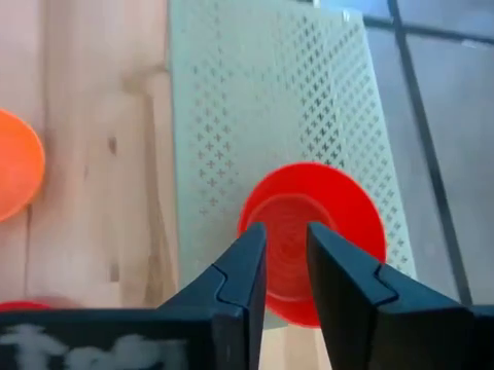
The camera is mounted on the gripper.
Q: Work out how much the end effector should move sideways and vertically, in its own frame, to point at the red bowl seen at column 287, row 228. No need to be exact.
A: Right: 0.01m; down: 0.08m.
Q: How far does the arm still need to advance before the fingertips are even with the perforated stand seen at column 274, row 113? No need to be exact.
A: Roughly 0.22m.
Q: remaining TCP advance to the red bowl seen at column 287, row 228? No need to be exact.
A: Roughly 0.16m.
